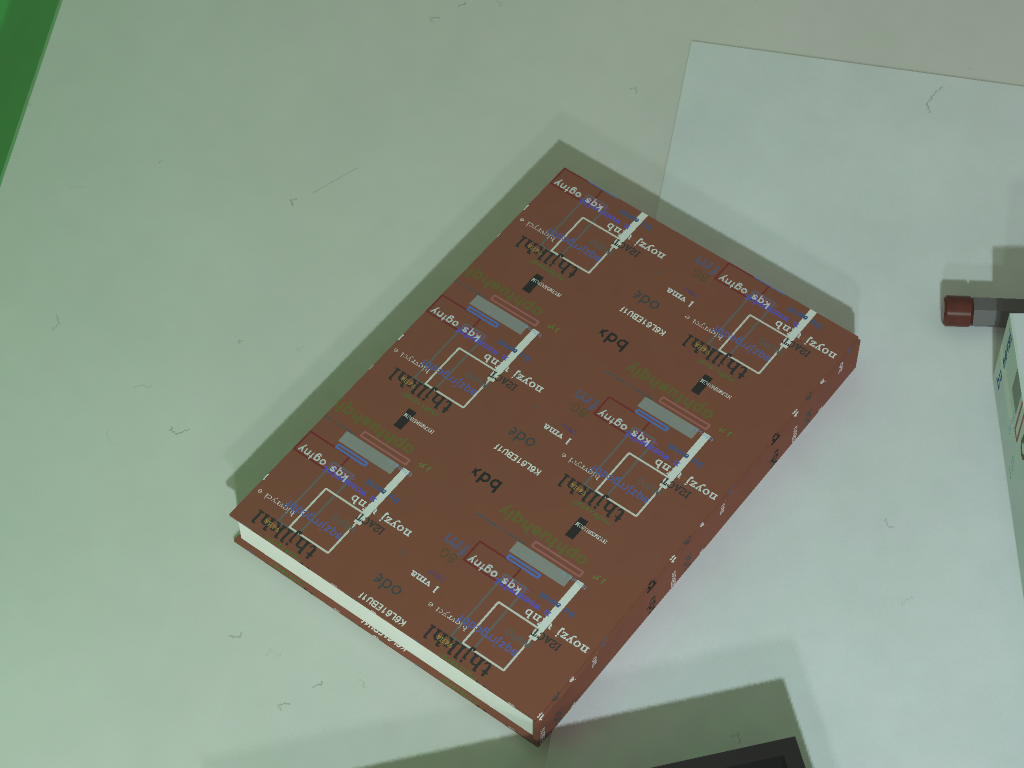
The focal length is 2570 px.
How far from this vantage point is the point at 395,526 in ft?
2.65

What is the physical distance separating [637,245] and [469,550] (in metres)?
0.13

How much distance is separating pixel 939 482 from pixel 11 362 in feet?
1.02

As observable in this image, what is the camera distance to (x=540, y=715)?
2.521 feet

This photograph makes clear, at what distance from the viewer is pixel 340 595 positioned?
80.2 centimetres

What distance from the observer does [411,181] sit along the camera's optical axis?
909 mm

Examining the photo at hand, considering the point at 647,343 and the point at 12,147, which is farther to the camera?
the point at 12,147

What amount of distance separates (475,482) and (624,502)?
0.157 ft

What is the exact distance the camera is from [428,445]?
824mm

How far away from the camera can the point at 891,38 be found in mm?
947

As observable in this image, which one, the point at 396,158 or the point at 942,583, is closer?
the point at 942,583

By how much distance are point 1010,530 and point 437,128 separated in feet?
0.83

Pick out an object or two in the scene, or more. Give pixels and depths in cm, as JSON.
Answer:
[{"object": "book", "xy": [546, 451], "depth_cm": 82.2}]

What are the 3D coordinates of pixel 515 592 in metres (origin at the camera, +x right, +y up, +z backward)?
(0.001, -0.064, -0.792)

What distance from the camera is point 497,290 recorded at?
2.819ft

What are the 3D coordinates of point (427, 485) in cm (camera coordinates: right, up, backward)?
(-2.7, -3.2, -81.5)

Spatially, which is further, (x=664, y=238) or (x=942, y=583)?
(x=664, y=238)

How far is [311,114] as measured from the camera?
927 millimetres
